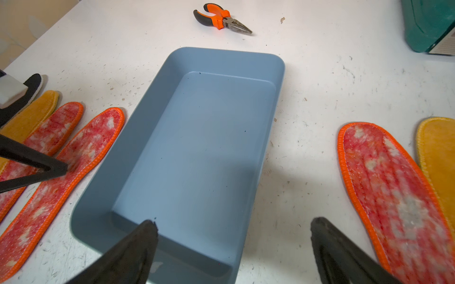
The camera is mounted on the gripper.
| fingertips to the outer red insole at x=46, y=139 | 14.4 in |
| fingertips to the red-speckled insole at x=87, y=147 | 10.9 in |
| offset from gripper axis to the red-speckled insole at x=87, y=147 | left by 9.0 in, down by 1.4 in |
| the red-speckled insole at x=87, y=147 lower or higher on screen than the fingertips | higher |
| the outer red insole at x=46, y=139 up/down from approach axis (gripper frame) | down by 1.3 in |
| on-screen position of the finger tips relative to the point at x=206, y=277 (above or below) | above |
